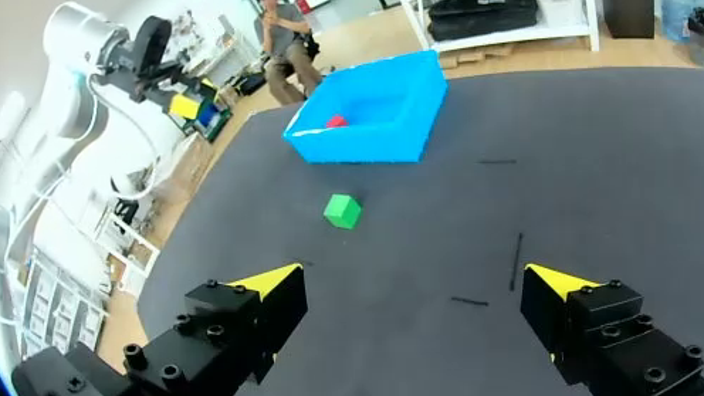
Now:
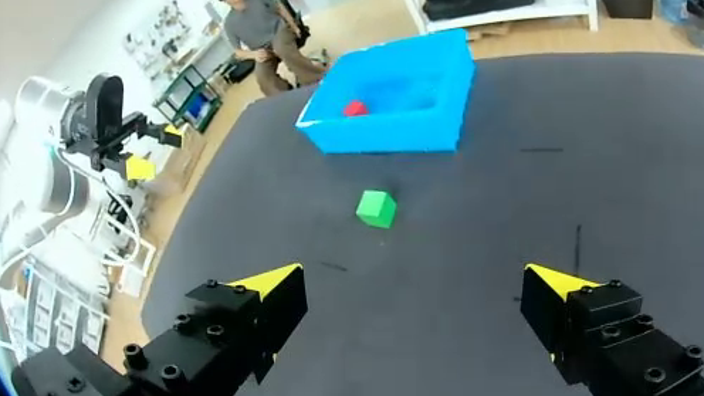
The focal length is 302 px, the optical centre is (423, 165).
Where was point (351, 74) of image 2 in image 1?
[336, 90]
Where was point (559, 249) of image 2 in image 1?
[507, 256]
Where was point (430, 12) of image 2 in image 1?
[435, 32]
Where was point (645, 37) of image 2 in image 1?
[646, 56]
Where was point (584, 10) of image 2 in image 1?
[585, 31]
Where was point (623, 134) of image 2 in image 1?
[583, 145]
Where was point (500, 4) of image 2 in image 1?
[503, 25]
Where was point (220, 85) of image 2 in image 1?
[231, 97]
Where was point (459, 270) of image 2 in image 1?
[408, 270]
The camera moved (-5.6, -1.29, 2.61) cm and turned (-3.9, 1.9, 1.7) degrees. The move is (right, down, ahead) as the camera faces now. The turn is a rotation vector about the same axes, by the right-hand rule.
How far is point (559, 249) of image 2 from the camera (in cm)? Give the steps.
In image 1: (507, 256)
Lens distortion: too large to triangulate
Estimated depth ≈ 24.6 cm
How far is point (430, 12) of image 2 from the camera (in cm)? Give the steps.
In image 1: (435, 32)
Lens distortion: too large to triangulate
Estimated depth ≈ 174.5 cm
